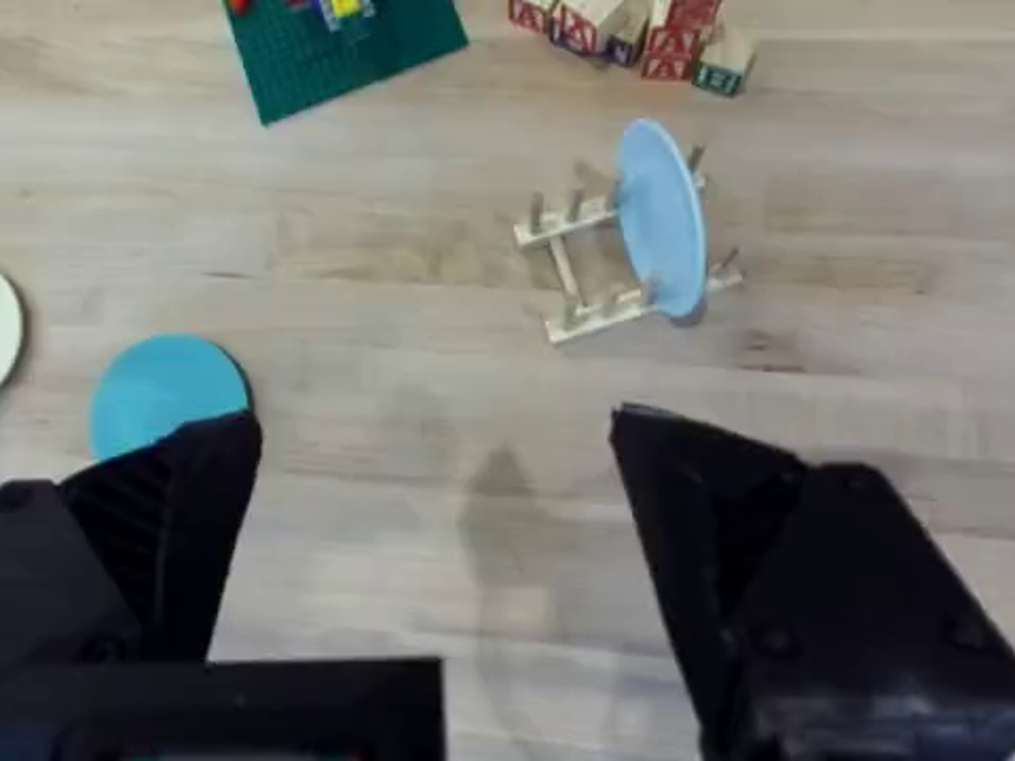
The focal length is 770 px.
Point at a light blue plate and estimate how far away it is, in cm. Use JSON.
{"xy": [174, 383], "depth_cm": 53.8}
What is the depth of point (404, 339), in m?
0.527
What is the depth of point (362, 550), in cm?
50.7
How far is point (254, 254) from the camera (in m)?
0.552
